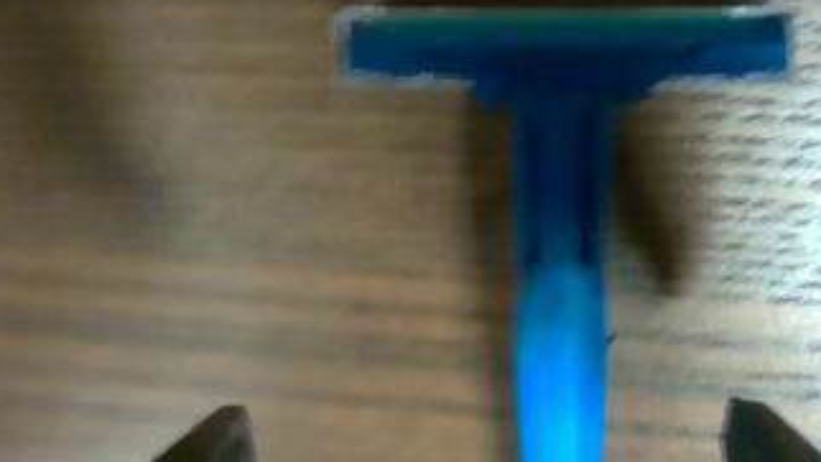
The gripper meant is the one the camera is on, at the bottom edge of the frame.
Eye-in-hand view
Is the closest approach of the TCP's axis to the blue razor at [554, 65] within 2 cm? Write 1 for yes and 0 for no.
0
